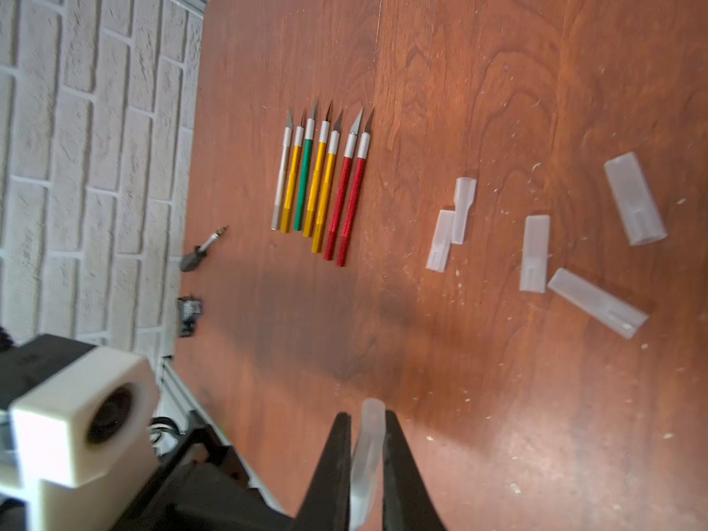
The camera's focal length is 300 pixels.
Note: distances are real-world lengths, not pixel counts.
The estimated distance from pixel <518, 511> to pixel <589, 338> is 10.2 cm.
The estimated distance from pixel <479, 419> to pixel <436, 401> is 3.1 cm.
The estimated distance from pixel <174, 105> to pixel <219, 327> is 46.6 cm.
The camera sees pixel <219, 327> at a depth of 47.8 cm.
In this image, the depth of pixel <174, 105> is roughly 64.0 cm.
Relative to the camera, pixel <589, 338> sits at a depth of 14.8 cm.
